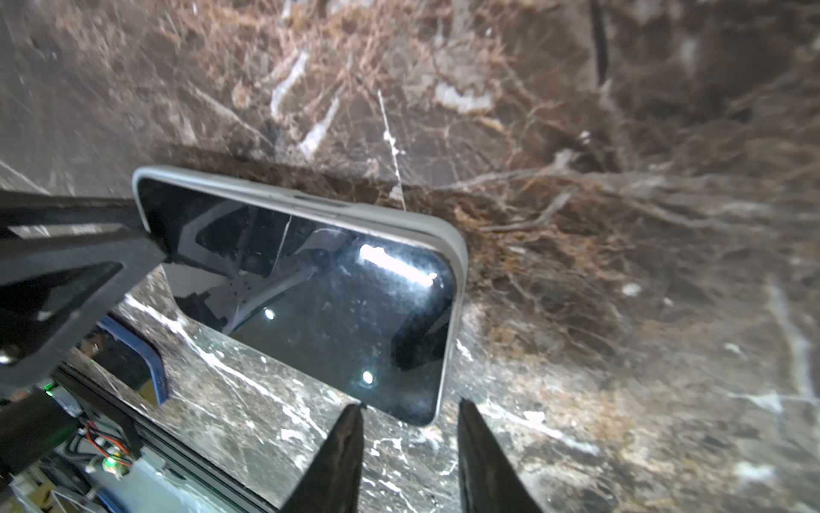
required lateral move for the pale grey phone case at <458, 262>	right
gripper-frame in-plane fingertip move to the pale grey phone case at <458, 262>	right: 15mm, up: 49mm
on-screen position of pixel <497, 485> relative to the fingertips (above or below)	below
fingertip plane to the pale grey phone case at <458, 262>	11mm
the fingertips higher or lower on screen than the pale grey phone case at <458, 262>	lower
